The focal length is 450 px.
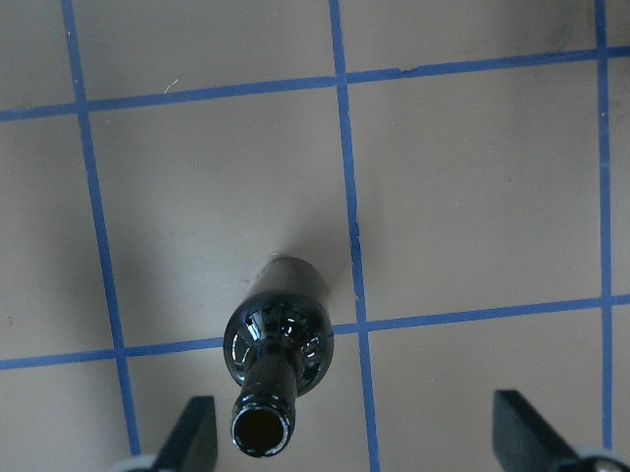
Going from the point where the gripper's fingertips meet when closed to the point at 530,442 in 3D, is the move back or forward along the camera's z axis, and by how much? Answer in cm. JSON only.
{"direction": "back", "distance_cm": 4.0}

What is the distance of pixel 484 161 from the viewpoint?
0.43 m

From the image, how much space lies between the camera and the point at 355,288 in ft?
1.46

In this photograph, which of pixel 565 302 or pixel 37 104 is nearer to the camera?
pixel 37 104

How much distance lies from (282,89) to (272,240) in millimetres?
141

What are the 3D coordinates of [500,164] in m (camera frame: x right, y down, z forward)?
(0.171, -0.065, 0.434)

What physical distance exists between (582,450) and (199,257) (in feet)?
1.45

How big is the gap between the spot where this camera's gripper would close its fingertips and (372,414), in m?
0.33

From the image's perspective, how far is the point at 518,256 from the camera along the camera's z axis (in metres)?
0.45

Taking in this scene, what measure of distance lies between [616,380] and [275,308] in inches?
15.33

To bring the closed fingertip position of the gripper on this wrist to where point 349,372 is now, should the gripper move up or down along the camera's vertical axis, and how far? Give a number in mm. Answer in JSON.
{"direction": "down", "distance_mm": 80}

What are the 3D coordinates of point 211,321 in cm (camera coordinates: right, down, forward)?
(-10.8, 8.7, 44.8)

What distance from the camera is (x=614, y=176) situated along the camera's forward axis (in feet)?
1.43

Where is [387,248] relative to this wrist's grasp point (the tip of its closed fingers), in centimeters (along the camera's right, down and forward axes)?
(5.4, -4.5, 28.2)

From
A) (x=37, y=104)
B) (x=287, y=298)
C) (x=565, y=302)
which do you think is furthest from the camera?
(x=565, y=302)

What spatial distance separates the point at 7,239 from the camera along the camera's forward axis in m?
0.43

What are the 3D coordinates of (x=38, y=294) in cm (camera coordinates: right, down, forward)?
(-27.4, 6.0, 44.1)

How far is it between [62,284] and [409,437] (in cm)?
37.9

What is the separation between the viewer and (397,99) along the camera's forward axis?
16.72 inches

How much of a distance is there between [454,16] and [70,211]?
40.3cm

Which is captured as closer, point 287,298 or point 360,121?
point 287,298

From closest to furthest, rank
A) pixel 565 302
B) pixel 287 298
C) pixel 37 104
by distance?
pixel 287 298 → pixel 37 104 → pixel 565 302

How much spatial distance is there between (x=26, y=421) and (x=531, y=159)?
1.849 ft

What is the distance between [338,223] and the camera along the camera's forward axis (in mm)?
438

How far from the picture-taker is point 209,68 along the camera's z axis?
1.371ft

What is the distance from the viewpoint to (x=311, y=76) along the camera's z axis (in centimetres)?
42.0
